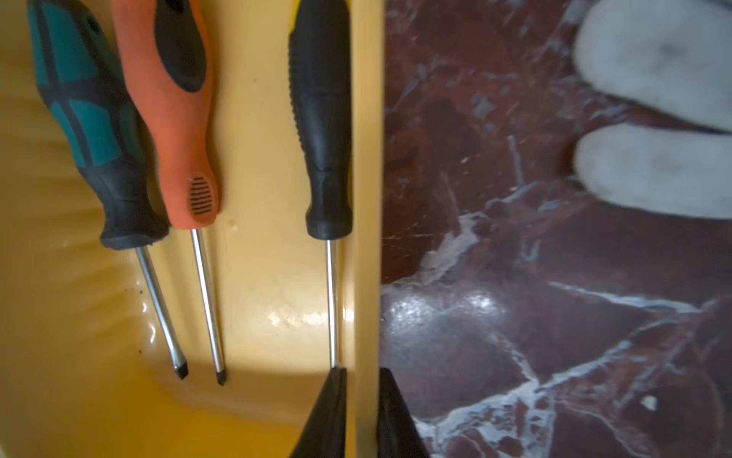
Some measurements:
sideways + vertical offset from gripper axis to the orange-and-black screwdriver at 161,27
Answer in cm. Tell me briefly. Roughly 7.5 cm to the left and 10.8 cm up.
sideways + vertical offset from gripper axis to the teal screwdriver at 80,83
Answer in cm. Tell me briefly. Roughly 11.2 cm to the left and 9.1 cm up.
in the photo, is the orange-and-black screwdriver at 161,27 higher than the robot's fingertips Yes.
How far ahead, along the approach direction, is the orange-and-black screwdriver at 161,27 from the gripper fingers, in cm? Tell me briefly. 5.5 cm forward.
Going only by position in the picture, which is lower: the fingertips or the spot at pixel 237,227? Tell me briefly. The fingertips are lower in the picture.
